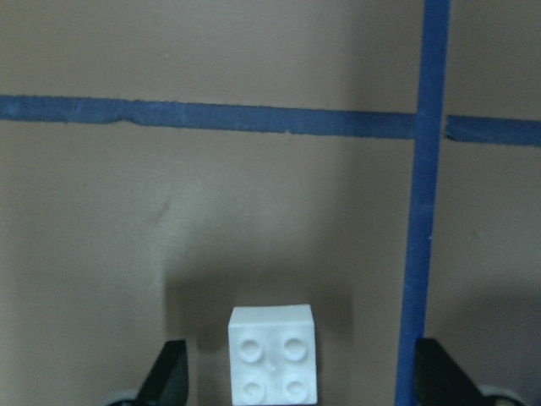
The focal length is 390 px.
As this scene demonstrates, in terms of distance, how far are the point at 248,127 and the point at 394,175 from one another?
6.2cm

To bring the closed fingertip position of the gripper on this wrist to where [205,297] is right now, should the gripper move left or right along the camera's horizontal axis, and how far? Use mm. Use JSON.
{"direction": "left", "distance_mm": 41}

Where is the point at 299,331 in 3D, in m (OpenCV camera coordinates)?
(0.010, 0.048, 0.146)

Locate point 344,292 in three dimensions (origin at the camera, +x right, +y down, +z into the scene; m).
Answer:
(0.030, 0.038, 0.164)

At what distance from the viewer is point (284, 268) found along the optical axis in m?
0.16

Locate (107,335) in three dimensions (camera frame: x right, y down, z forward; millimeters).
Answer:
(-72, 58, 169)

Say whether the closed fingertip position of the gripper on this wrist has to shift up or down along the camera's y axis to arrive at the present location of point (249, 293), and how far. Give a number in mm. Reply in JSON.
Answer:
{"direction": "up", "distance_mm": 20}

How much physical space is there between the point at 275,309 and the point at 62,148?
110 mm

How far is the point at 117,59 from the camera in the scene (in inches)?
6.17

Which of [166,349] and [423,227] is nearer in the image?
[166,349]

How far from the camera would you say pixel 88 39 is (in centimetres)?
15.6

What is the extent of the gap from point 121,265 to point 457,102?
0.505 feet

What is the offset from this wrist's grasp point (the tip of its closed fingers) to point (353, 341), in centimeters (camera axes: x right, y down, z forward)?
(2.2, 0.1, 0.6)

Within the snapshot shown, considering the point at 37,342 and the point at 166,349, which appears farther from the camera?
the point at 37,342

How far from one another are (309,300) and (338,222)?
0.117 ft

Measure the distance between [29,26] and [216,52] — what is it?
76 mm

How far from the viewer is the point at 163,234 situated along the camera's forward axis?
0.541 ft

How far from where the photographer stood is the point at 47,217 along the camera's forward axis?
165mm

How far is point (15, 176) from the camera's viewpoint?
0.16 m

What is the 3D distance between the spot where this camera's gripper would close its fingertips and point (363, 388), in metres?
0.04

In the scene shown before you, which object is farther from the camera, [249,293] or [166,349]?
[249,293]

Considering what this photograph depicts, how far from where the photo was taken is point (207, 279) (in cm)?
16.6

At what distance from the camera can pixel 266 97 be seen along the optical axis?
6.17 inches

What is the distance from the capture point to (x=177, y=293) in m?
0.17

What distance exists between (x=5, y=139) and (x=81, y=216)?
0.04m
